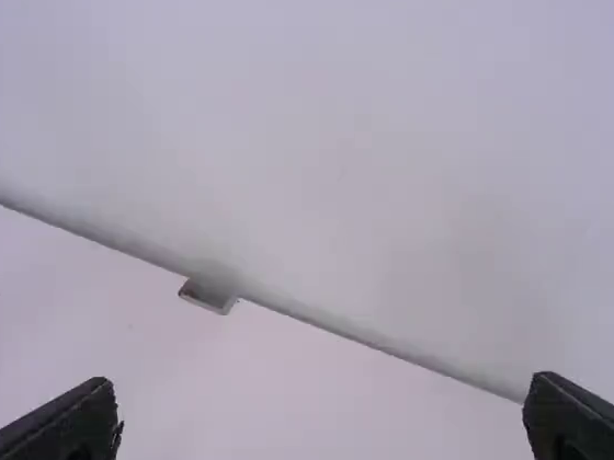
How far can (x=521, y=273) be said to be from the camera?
38.9 cm

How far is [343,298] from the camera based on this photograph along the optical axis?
0.486 m

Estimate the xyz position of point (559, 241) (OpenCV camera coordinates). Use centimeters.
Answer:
(21.6, 1.0, 35.9)

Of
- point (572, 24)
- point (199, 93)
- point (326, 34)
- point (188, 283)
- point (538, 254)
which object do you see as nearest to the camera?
point (572, 24)

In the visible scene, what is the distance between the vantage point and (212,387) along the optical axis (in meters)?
0.427

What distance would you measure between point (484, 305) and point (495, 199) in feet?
0.402

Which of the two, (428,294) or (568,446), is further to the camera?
(428,294)

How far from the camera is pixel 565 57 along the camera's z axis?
28.5 cm

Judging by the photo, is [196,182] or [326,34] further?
[196,182]

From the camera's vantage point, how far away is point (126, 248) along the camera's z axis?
56.8cm

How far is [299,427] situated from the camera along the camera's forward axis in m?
0.409

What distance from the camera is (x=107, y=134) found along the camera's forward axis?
0.470 meters

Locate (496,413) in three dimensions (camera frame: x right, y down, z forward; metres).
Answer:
(0.204, 0.198, 0.450)

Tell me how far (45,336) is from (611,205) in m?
0.534

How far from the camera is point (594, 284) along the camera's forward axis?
37.0cm

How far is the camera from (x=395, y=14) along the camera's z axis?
307 millimetres

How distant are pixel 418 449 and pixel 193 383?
0.758 ft

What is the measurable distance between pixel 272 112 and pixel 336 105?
0.197ft

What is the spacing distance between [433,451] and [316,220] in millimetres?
256

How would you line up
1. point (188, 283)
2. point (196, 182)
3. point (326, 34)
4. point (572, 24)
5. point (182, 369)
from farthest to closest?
point (188, 283)
point (196, 182)
point (182, 369)
point (326, 34)
point (572, 24)

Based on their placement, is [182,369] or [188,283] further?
[188,283]

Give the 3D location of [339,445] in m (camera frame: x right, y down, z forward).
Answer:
(0.031, 0.205, 0.402)

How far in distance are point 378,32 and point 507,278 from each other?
249 mm
